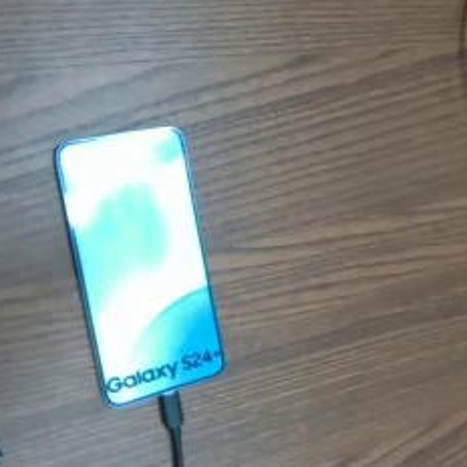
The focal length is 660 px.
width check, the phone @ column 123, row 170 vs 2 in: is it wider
yes
